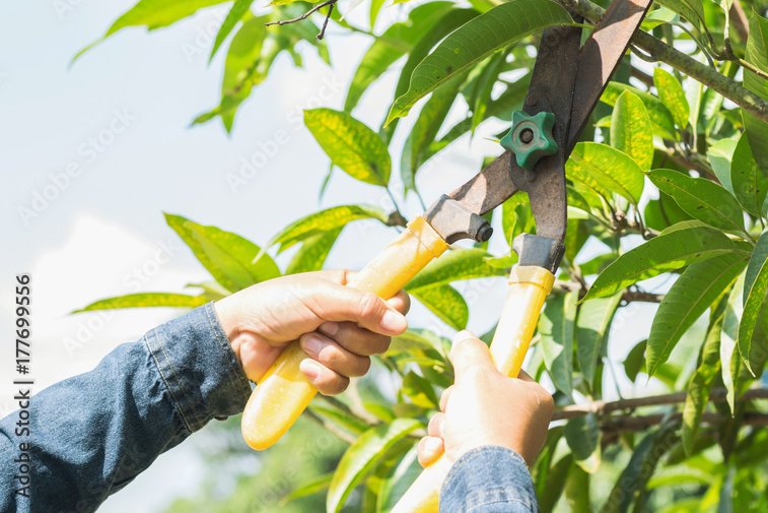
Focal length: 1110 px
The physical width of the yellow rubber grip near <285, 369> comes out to 3 centimeters.
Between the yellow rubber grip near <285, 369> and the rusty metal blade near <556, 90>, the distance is 25 centimeters.
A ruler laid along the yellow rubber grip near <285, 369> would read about 18 centimeters.
